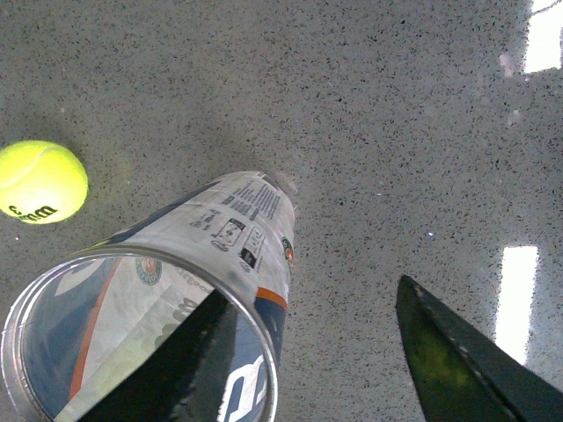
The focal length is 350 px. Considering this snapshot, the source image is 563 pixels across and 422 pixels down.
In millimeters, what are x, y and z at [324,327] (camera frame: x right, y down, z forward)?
(38, 99, 312)

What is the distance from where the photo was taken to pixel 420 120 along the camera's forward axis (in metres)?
0.26

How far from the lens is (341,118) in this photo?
0.27 metres

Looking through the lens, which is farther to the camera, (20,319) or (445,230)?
(445,230)

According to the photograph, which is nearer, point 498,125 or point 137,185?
point 498,125

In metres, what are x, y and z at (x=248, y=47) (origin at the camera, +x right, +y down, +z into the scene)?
(-0.024, -0.127, 0.263)

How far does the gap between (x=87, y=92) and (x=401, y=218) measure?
277 mm

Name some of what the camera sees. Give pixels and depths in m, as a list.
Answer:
- can (220, 236): 0.108 m

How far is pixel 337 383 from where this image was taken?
12.82 inches

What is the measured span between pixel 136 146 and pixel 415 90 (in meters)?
0.23

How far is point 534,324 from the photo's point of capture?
290 mm

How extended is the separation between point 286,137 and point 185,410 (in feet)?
0.77

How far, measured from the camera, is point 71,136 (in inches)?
11.87

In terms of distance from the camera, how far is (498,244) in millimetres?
276

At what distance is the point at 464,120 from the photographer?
0.26m

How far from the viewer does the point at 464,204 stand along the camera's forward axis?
272 mm

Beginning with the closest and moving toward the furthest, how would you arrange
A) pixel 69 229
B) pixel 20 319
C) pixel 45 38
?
1. pixel 20 319
2. pixel 45 38
3. pixel 69 229

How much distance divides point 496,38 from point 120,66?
0.922 ft
